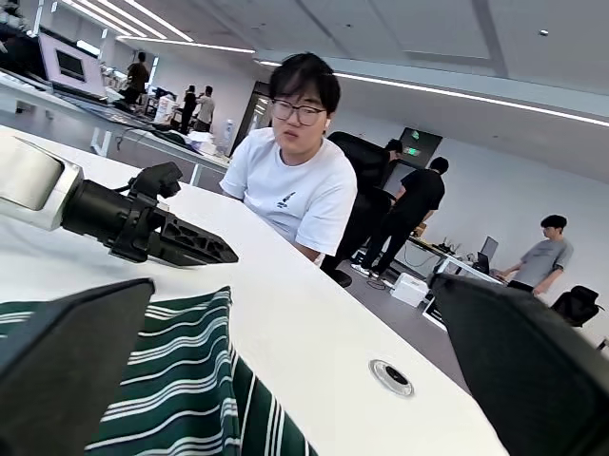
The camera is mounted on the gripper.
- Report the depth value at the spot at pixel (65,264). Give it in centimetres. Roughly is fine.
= 30
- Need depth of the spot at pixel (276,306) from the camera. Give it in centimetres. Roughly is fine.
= 40
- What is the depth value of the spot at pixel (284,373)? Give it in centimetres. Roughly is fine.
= 29
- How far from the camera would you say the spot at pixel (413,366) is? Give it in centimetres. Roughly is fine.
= 41
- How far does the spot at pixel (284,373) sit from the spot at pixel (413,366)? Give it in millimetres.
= 223
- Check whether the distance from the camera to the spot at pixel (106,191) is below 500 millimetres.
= yes
